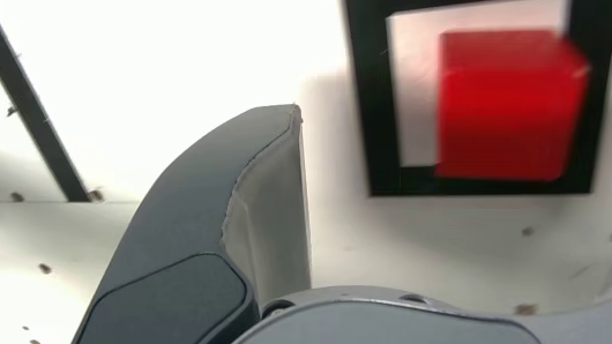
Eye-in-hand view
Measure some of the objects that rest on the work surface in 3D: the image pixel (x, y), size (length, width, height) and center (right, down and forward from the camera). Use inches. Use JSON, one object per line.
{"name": "red cube", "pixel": [510, 101], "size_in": [1.7, 1.6, 1.6], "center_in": [2.7, -1.0, 6.4]}

